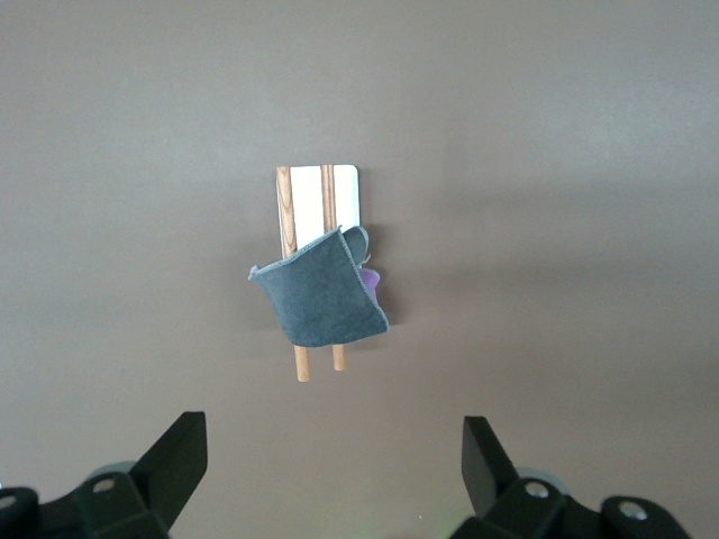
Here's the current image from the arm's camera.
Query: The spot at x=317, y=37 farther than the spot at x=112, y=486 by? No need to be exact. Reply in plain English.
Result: 43 cm, approximately.
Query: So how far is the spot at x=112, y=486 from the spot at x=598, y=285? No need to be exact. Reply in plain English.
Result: Approximately 61 cm.
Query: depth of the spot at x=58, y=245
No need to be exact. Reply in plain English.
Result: Its depth is about 61 cm.
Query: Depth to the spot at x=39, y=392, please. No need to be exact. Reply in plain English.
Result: About 67 cm.
